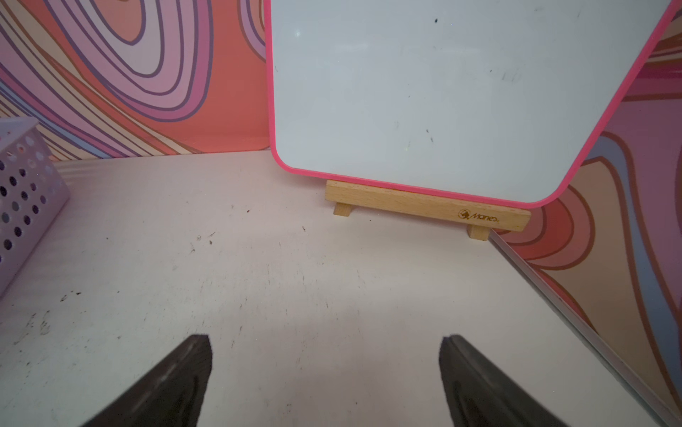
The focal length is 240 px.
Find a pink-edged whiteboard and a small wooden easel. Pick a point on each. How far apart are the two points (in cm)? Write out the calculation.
Pink-edged whiteboard: pixel (451, 98), depth ≈ 20.3 cm
Small wooden easel: pixel (484, 217), depth ≈ 23.9 cm
Difference in the image plane ≈ 10.7 cm
Depth difference = 23.9 - 20.3 = 3.6 cm
Distance = √(difference in the image plane² + depth difference²) = √(10.7² + 3.6²) = 11.3 cm
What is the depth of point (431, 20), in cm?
18.1
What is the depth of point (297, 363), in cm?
17.1
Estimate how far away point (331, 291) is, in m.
0.22
